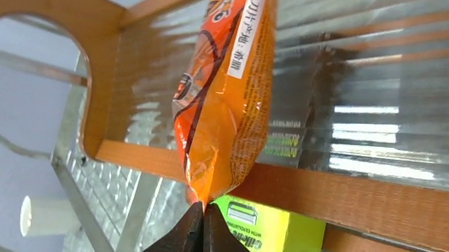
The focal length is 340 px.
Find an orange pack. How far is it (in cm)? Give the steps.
Location: (222, 98)
Opposite edges: (181, 80), (269, 87)
Size in the image = √((269 - 181)² + (87 - 80)²) = 88 px
Physical size ≈ 3.7 cm
Distance = focal length × physical size / size in the image = 340 × 3.7 / 88 = 14.3 cm
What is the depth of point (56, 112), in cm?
86.7
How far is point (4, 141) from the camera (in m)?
0.78
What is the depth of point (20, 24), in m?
0.64
